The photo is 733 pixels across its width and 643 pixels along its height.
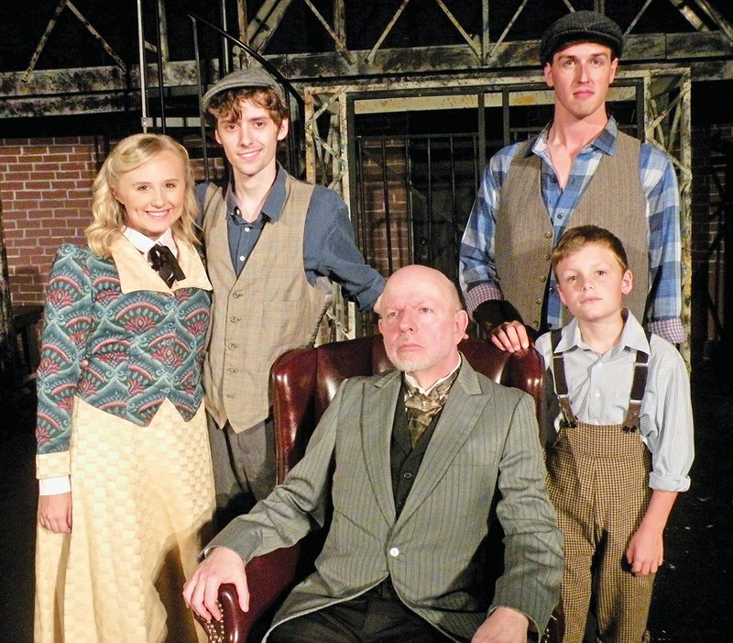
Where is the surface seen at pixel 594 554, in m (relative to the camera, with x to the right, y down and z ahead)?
(0.65, 0.66, 2.22)

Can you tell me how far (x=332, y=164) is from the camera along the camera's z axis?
6812mm

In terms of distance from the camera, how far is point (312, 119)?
5914 millimetres

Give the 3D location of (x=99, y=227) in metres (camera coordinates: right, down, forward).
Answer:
(-0.74, -0.26, 2.15)

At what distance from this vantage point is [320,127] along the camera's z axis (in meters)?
7.04

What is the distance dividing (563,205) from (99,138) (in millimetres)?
5986

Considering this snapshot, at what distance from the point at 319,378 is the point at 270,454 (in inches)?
11.7

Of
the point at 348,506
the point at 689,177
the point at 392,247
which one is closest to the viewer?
the point at 348,506

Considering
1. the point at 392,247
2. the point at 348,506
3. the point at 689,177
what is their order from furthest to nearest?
the point at 392,247, the point at 689,177, the point at 348,506

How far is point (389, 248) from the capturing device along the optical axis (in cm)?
670

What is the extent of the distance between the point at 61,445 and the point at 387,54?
467cm

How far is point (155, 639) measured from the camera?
2.27 meters

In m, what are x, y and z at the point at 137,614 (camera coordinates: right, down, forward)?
(-0.64, 0.82, 2.18)

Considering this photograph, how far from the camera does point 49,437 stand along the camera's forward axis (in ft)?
6.78

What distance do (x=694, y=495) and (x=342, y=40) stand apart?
4.06 meters

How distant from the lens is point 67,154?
7348 mm

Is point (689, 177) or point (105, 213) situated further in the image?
point (689, 177)

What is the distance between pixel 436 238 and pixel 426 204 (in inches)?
13.3

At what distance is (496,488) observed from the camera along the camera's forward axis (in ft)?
6.38

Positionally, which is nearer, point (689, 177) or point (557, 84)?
point (557, 84)

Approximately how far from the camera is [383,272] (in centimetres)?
735

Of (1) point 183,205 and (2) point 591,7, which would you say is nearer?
(1) point 183,205

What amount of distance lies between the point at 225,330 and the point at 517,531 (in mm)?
1033
